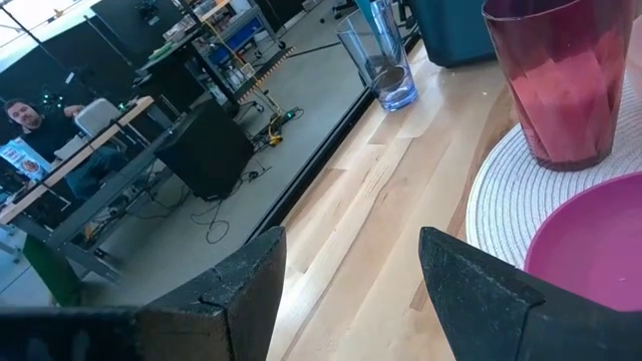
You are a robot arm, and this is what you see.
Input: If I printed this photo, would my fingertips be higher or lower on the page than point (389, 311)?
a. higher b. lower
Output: a. higher
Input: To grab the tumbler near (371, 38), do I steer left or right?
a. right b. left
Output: a. right
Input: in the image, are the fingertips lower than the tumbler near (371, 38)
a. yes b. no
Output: a. yes
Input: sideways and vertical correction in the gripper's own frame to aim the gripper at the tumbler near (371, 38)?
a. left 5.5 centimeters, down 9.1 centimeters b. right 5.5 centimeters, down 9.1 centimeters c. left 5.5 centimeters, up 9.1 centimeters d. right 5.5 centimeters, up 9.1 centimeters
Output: d. right 5.5 centimeters, up 9.1 centimeters
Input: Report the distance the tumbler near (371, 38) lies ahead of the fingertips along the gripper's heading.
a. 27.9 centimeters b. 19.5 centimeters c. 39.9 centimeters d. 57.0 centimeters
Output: c. 39.9 centimeters
